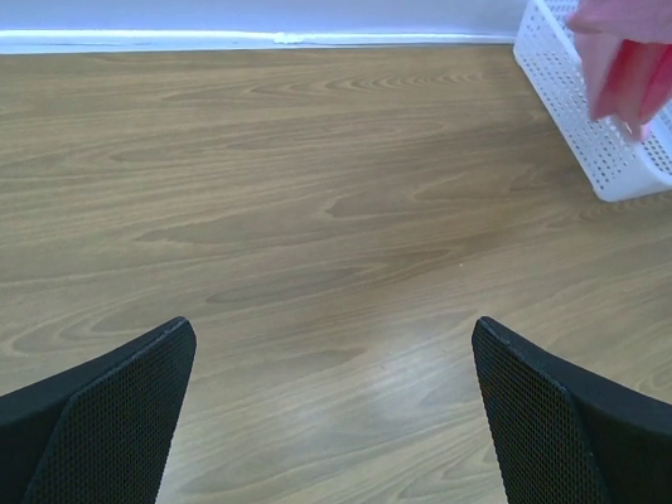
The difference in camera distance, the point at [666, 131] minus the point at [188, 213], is 0.25m.
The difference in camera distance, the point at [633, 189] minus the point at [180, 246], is 0.13m.
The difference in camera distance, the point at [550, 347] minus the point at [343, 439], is 0.10m.
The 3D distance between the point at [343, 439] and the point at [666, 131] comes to 0.68m.
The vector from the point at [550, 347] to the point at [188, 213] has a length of 0.40m.
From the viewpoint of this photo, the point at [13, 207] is 0.44m away.
